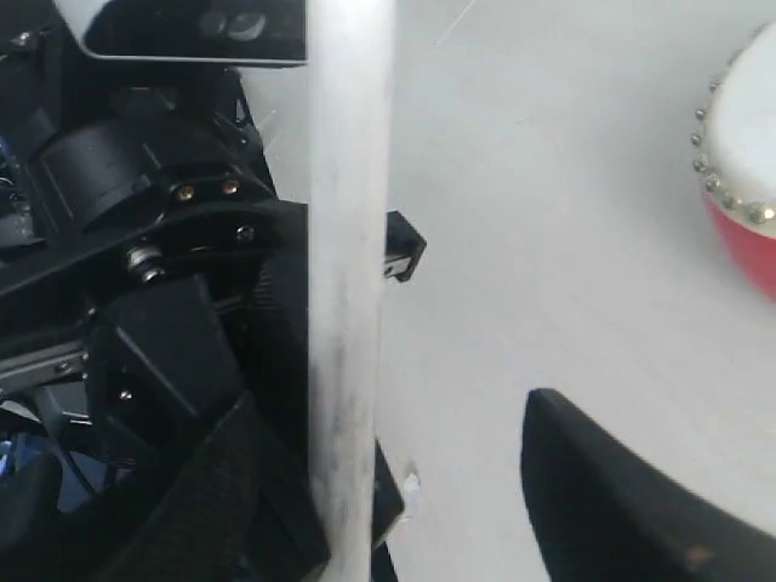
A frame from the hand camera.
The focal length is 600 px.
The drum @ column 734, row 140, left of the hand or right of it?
Right
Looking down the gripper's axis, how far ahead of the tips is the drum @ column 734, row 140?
About 11.9 centimeters
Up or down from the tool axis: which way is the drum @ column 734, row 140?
Up
